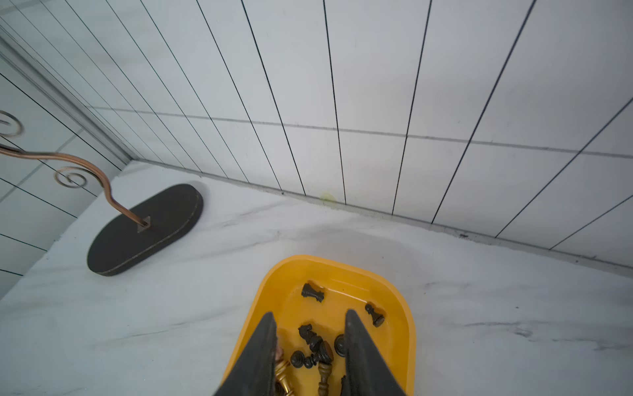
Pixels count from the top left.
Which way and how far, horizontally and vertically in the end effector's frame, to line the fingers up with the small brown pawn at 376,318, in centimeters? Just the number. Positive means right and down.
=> [8.0, 14.7]
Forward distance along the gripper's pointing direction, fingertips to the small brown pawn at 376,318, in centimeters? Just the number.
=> 11.3
